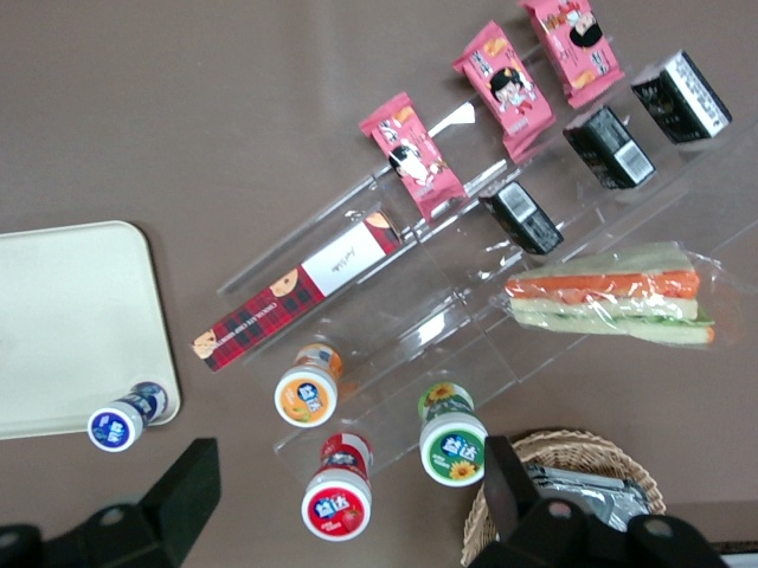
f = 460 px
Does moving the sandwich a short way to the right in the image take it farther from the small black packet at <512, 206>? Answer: yes
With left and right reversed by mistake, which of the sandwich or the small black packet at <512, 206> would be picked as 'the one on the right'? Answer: the small black packet
